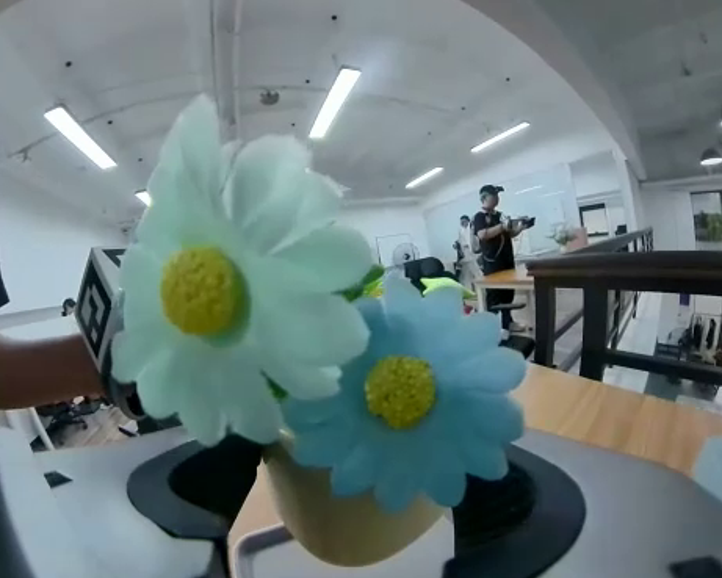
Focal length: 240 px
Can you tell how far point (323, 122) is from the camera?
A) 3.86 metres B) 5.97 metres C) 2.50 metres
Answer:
C
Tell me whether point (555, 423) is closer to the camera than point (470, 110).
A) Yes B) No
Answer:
A
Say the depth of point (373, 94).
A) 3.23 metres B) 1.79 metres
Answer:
A
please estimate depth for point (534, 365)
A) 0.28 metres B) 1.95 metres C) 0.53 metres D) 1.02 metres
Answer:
C
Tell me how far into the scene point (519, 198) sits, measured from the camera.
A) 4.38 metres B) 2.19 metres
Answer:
A
